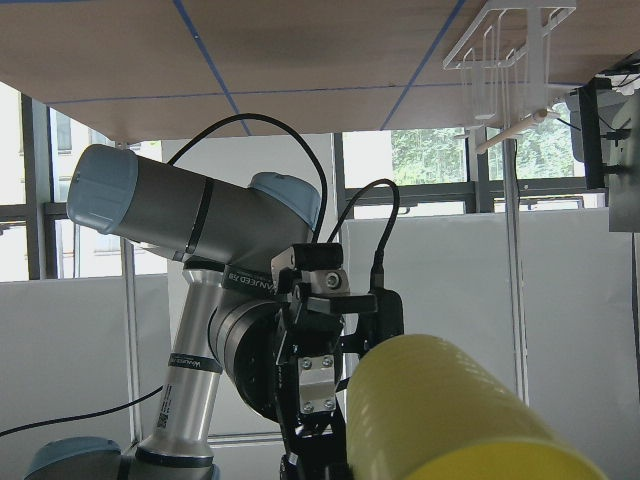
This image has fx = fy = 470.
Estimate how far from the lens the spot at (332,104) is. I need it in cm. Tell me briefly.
112.2 centimetres, roughly.

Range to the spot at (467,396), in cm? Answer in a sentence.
It's about 13.1 centimetres away.

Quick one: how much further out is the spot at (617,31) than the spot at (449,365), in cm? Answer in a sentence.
It's 63.2 centimetres farther away.

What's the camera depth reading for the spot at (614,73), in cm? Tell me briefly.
Roughly 116.1 centimetres.

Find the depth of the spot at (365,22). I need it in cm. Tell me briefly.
About 71.0 centimetres from the camera.

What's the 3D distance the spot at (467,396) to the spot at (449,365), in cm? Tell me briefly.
Around 1.9 centimetres, point to point.

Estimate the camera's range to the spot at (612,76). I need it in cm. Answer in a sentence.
The camera is 131.0 centimetres from the spot at (612,76).

